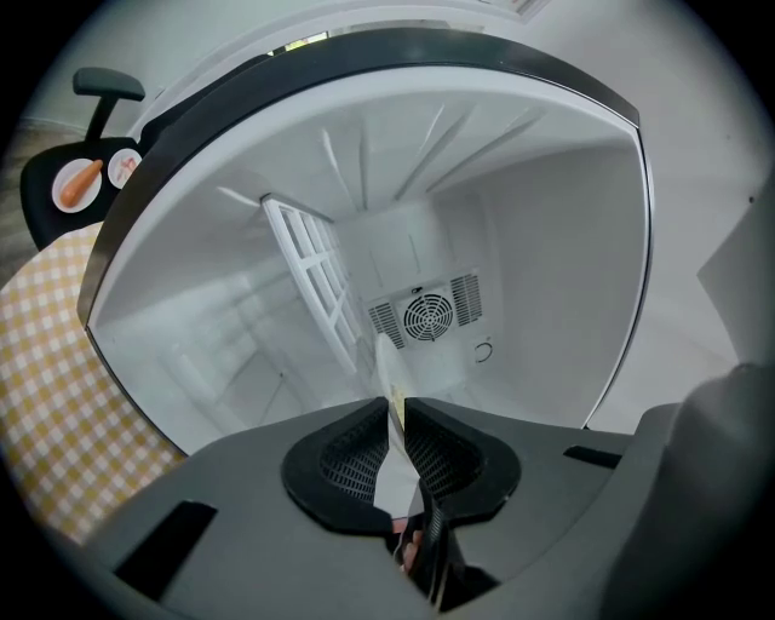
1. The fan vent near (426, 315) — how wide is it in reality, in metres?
0.082
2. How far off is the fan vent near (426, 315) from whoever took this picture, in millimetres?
280
